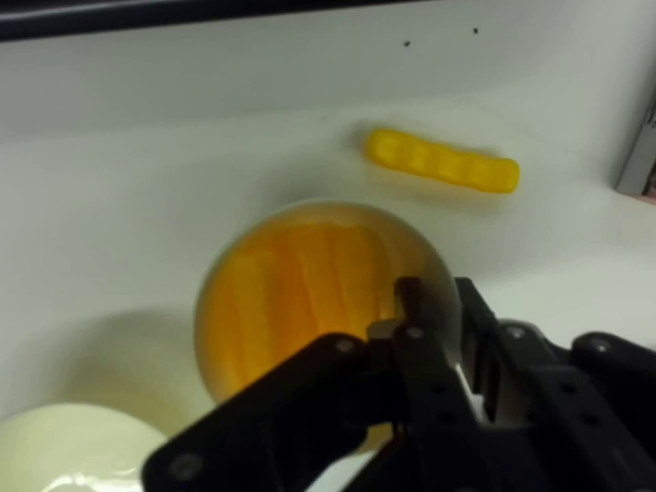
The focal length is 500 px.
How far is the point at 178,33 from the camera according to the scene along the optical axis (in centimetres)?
16.9

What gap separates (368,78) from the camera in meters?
0.17

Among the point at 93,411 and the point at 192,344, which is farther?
the point at 192,344

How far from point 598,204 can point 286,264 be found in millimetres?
114

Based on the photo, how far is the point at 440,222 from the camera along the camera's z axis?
0.592ft

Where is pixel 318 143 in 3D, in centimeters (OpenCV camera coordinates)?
(-0.3, -3.6, 17.5)

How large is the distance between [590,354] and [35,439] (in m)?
0.17

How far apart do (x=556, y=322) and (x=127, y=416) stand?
153mm

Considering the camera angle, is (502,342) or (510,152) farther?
(510,152)

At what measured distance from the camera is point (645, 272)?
0.18 metres

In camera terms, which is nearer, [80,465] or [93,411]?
[93,411]

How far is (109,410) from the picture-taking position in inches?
6.14

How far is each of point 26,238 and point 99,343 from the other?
0.149ft

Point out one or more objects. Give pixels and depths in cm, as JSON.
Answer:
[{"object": "yellow stick", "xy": [444, 162], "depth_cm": 16.6}, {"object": "small pale bowl", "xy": [416, 247], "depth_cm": 16.7}, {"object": "cream bowl", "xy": [58, 447], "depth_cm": 17.2}]

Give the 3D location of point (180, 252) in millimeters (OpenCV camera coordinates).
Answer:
(-53, 2, 182)

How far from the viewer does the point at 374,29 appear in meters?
0.17

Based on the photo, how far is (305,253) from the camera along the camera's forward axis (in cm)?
17.0

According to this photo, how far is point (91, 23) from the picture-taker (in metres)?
0.14
